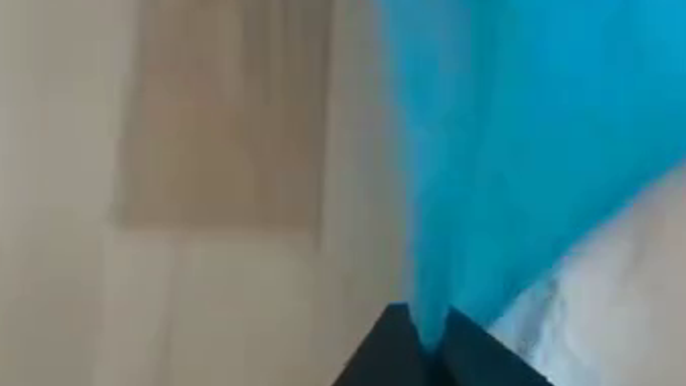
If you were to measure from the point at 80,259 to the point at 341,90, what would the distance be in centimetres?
6.9

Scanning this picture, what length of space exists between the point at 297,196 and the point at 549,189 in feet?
0.18

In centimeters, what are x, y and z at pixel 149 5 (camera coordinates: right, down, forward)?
(-4.6, -4.5, 15.8)

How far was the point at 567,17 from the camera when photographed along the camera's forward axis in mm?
152

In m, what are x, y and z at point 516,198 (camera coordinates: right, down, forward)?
(0.038, 0.001, 0.143)

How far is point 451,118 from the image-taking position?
14.8cm

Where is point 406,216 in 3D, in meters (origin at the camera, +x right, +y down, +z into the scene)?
(0.014, 0.005, 0.142)

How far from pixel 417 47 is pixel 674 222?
0.07 metres

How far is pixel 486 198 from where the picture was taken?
14.3cm

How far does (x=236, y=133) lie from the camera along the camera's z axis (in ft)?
0.49

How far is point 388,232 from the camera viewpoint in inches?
5.57

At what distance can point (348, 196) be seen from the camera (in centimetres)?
14.4

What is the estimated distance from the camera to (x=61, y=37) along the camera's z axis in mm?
156

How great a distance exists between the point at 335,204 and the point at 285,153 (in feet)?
0.05

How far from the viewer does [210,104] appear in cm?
15.1

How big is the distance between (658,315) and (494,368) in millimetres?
74

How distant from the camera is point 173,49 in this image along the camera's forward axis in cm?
15.4

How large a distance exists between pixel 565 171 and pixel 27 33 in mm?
128
